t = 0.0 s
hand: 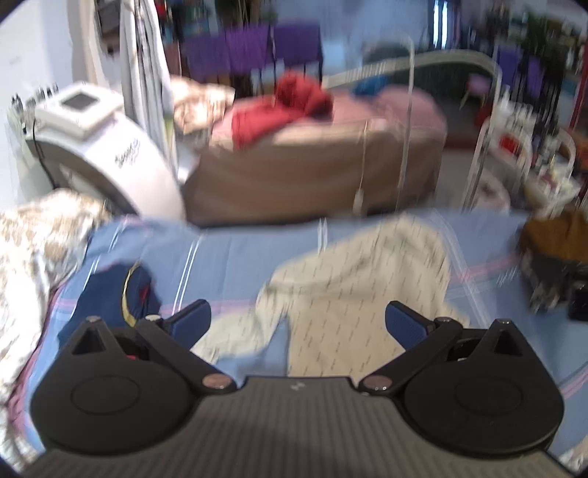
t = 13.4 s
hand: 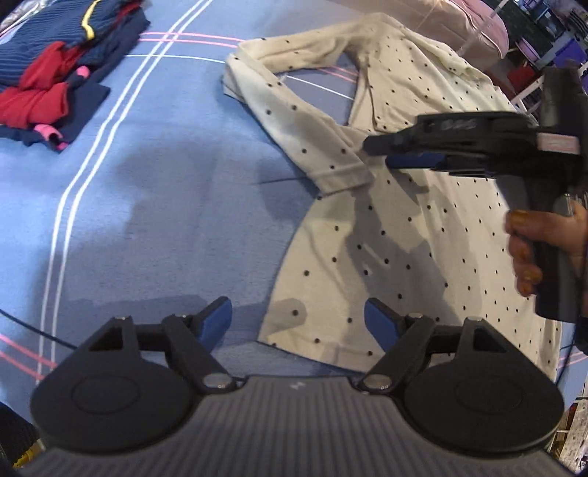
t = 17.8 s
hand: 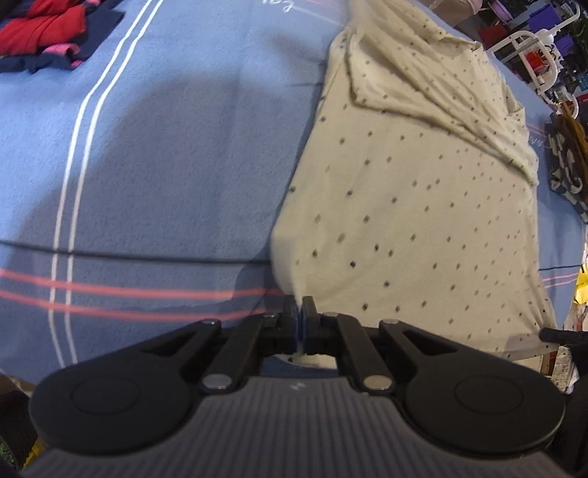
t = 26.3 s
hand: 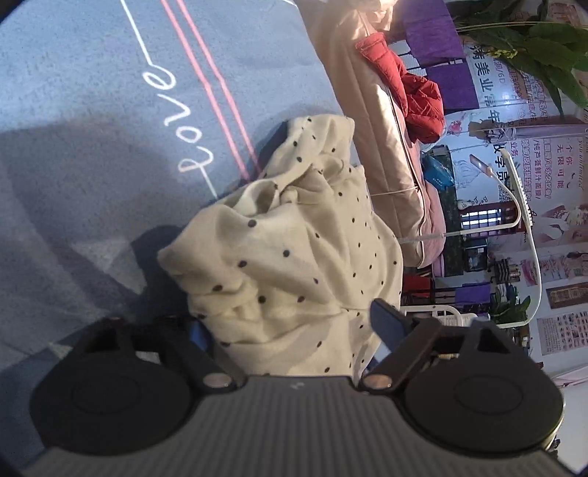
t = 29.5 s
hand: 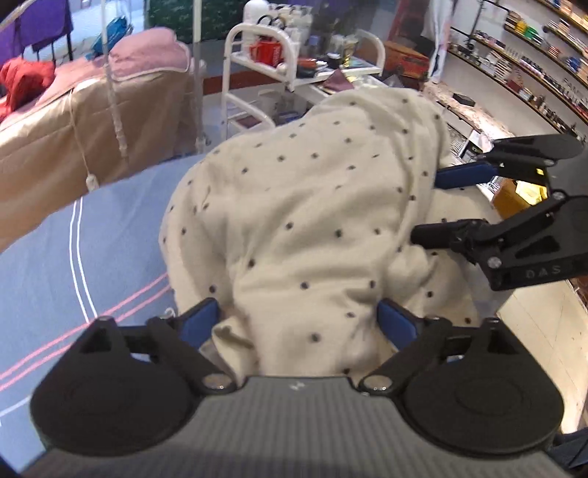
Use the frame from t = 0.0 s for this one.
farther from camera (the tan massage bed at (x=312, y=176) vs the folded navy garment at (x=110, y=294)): tan massage bed
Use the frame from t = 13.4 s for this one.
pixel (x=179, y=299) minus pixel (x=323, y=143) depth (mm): -41
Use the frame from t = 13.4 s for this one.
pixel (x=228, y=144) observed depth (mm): 197
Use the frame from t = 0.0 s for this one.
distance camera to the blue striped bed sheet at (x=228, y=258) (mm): 611
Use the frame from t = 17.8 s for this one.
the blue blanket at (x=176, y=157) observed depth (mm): 160
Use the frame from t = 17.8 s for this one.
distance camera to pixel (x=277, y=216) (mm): 182
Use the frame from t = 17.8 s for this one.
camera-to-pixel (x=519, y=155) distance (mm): 318
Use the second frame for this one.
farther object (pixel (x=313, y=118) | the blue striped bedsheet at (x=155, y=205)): pixel (x=313, y=118)
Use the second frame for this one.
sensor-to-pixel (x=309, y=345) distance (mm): 177
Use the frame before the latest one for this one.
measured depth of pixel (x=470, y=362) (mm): 62
